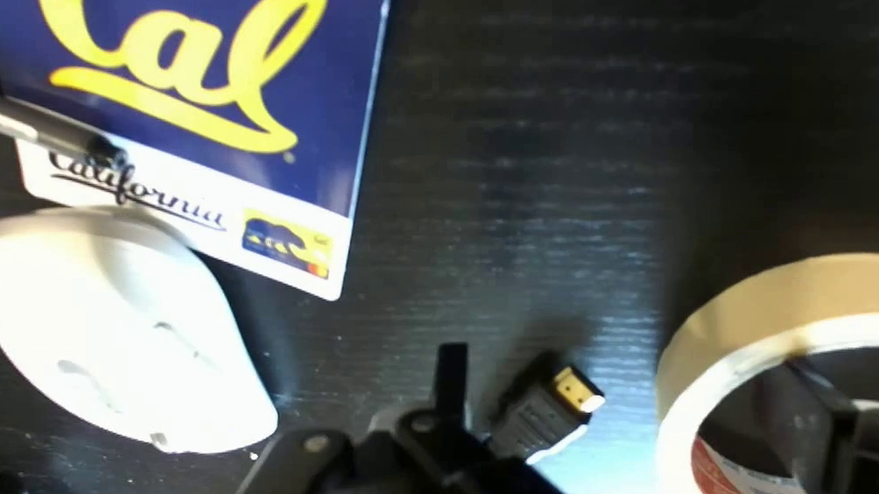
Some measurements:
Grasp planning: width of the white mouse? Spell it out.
six centimetres

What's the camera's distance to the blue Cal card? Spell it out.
sixteen centimetres

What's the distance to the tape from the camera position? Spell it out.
fifteen centimetres

